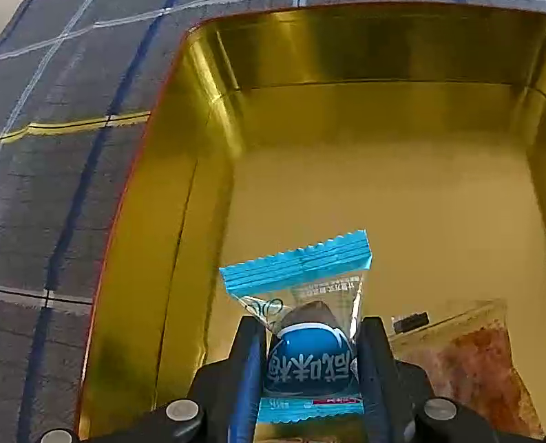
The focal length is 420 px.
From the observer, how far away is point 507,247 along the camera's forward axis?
0.494 feet

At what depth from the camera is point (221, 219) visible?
0.184 m

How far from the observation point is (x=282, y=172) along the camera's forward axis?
18.9cm

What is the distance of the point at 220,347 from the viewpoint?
158mm

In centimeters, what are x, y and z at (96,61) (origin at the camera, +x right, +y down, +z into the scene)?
(-12.8, -11.3, 27.0)

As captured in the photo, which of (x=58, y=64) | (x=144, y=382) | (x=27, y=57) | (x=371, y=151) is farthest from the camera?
(x=27, y=57)

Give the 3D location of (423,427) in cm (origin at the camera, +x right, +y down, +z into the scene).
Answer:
(2.7, 3.9, 6.9)

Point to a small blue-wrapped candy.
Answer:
(304, 305)

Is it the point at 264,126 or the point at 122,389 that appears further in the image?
the point at 264,126

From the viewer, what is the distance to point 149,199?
0.491 ft

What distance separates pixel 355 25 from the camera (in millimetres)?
170

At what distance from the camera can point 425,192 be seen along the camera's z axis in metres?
0.170

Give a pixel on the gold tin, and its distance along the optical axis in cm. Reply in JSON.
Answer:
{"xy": [149, 195], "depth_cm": 15.1}

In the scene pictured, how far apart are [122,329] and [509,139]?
0.180 meters

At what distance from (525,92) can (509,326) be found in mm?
119

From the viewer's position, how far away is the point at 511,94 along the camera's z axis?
181 millimetres

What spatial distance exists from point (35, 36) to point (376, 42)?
12.56 inches

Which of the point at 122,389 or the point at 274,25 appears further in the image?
the point at 274,25

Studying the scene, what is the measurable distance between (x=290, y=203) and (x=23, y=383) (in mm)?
153
